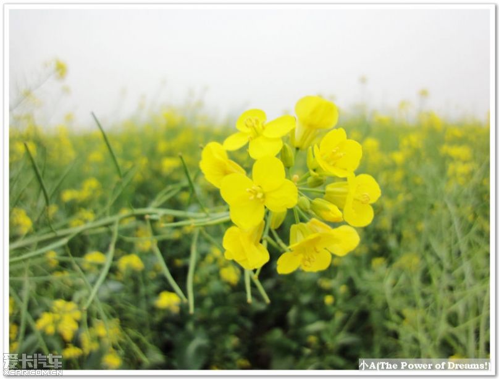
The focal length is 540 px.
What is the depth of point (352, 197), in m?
0.133
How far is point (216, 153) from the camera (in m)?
0.134
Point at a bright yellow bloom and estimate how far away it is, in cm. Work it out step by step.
Position in the image: (316, 246)
Edges: (277, 260), (356, 231)
Span in the image = √((356 - 277)² + (260 - 231)²) = 84 px
True span ≈ 2.1 cm
Depth = focal length · true span / span in the image = 540 · 2.1 / 84 = 13.5 cm
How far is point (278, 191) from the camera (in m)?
0.126
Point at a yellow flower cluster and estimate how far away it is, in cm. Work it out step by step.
Position in the image: (287, 186)
Edges: (260, 110), (320, 269)
Span in the image = √((320 - 260)² + (269 - 110)²) = 170 px
True span ≈ 4.2 cm
Depth = focal length · true span / span in the image = 540 · 4.2 / 170 = 13.3 cm
